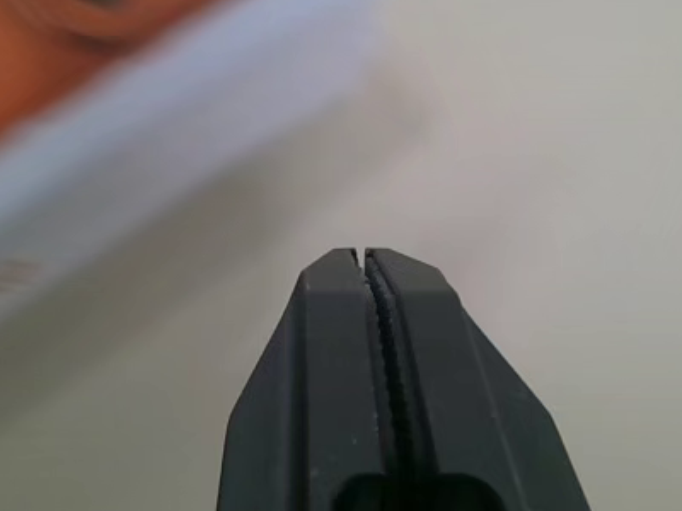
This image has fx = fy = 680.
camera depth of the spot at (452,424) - 2.5 in
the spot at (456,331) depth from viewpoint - 2.9 in
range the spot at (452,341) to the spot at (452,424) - 0.4 in
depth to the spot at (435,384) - 2.6 in
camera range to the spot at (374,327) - 3.0 in
